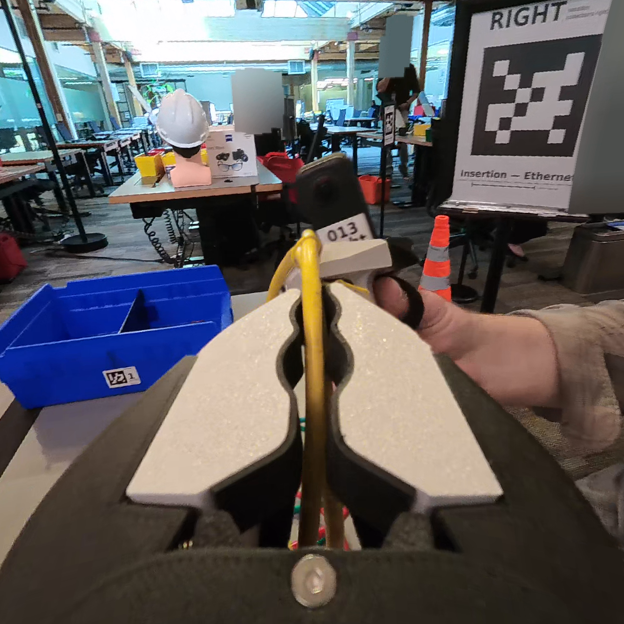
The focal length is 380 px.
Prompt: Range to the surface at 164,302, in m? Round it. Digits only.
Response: 0.67

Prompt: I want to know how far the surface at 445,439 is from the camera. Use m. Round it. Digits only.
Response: 0.07

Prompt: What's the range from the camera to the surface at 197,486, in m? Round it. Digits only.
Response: 0.06

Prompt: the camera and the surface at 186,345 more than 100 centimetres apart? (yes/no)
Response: no

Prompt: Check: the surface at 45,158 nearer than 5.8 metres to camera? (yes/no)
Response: yes

